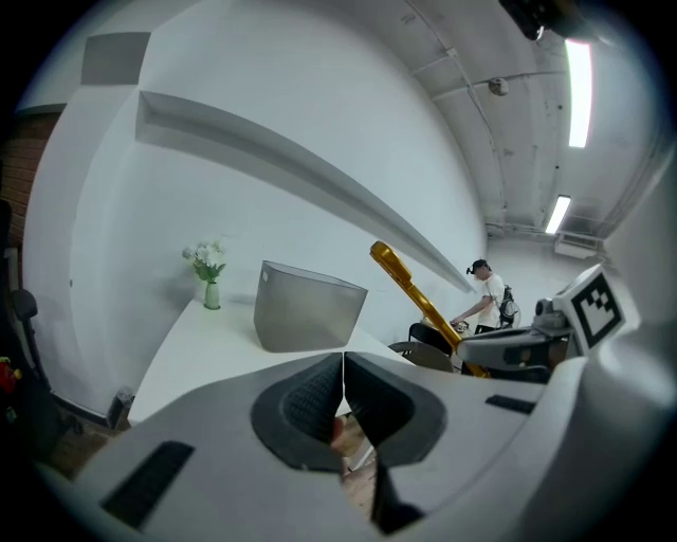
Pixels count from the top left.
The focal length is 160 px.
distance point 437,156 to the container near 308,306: 1.847 meters
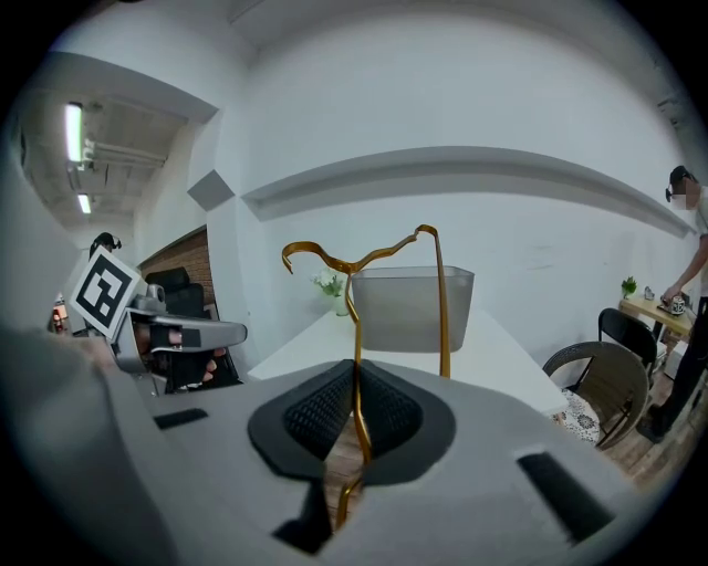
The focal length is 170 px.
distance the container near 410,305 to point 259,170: 1.041 meters
